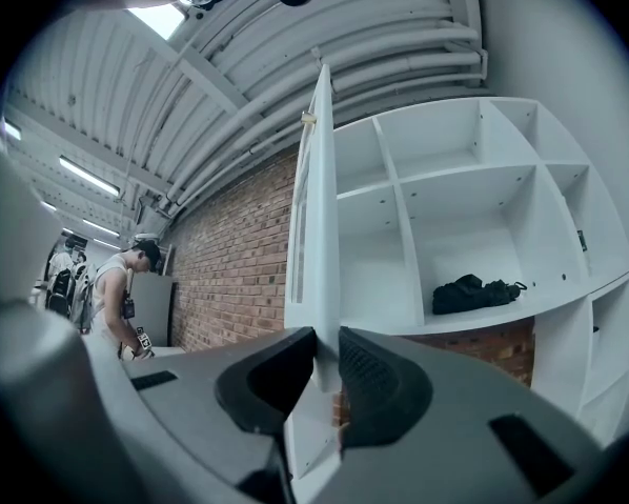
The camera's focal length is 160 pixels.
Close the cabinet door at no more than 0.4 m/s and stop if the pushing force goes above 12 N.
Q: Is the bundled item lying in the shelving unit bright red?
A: No, the bundled item in the shelving unit is black.
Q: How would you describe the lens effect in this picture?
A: Wide fisheye view with dark corners
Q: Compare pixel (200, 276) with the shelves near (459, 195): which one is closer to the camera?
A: The shelves near (459, 195), by the look of it.
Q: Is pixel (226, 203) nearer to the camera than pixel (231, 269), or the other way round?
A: It looks like pixel (231, 269) is nearer.
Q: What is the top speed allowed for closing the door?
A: 0.4 m/s
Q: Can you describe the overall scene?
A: A gripper with dark fingertips is at the edge of an open white door, next to a white shelving unit holding a bundled dark item. A brick wall runs back behind it under a ceiling with pipes and strip lights. On the left, a person in a light sleeveless top and a dark cap is looking down.
